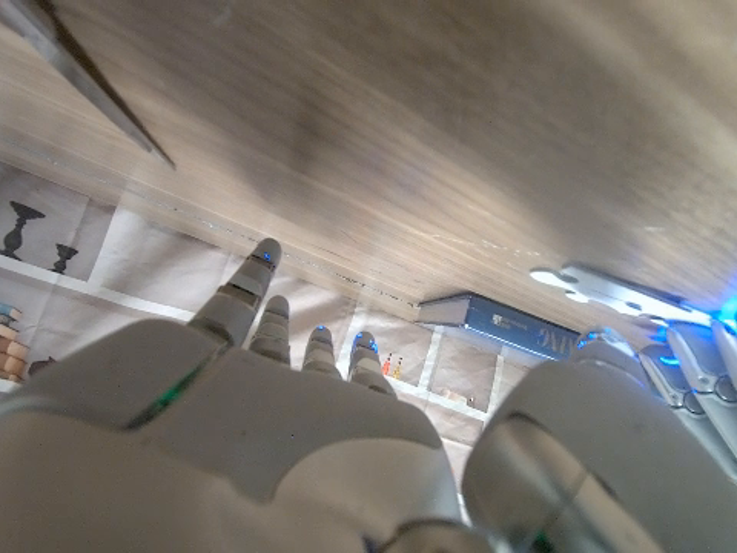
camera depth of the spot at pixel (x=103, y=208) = 22.8 inches
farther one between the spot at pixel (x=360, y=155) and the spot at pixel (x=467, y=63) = the spot at pixel (x=360, y=155)
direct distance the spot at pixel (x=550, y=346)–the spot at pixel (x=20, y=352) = 28.9 inches
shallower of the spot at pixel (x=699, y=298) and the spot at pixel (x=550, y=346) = the spot at pixel (x=699, y=298)
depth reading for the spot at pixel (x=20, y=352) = 21.2 inches
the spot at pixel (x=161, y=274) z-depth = 23.3 inches
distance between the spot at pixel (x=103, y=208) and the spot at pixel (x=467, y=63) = 27.2 inches
